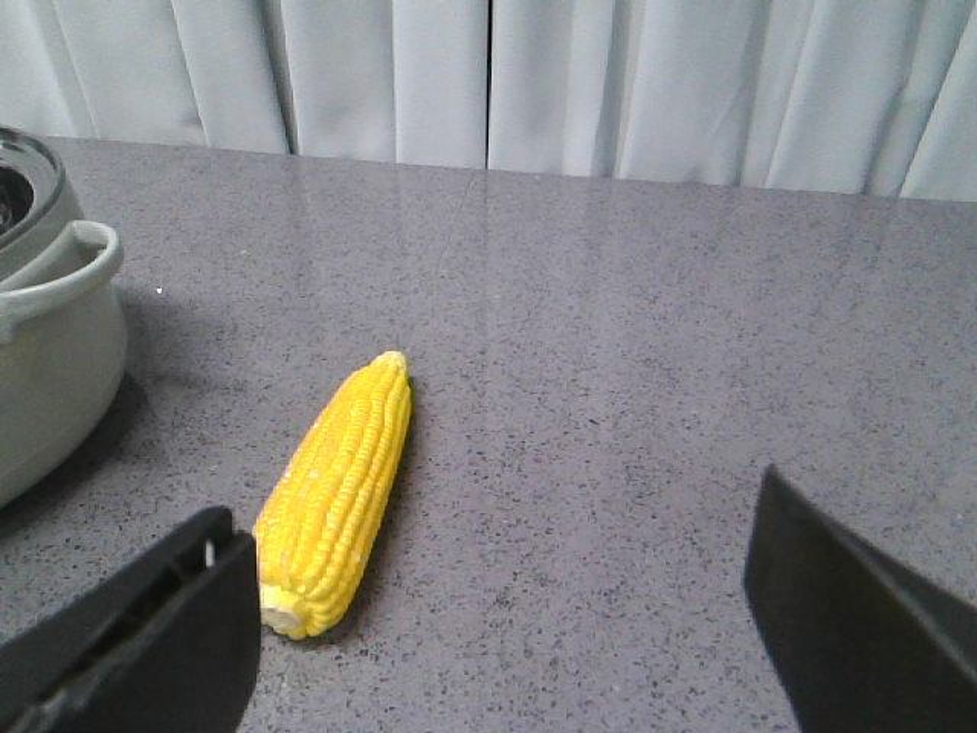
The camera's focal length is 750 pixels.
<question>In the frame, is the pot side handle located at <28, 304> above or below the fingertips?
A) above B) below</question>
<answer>A) above</answer>
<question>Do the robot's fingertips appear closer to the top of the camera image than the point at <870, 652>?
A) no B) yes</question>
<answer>B) yes</answer>
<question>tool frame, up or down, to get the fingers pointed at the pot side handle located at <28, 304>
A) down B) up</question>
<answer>A) down</answer>
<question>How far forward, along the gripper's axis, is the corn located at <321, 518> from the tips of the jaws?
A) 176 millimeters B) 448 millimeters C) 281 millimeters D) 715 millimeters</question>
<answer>A) 176 millimeters</answer>
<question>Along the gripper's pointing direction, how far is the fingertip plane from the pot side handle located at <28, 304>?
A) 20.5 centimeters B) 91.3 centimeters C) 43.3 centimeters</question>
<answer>A) 20.5 centimeters</answer>
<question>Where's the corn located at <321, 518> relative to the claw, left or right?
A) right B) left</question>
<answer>B) left</answer>
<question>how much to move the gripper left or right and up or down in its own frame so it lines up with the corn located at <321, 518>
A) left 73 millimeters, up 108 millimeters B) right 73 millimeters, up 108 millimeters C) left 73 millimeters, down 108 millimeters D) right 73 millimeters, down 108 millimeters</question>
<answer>C) left 73 millimeters, down 108 millimeters</answer>
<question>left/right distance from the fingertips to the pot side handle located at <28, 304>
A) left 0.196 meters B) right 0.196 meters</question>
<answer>A) left 0.196 meters</answer>
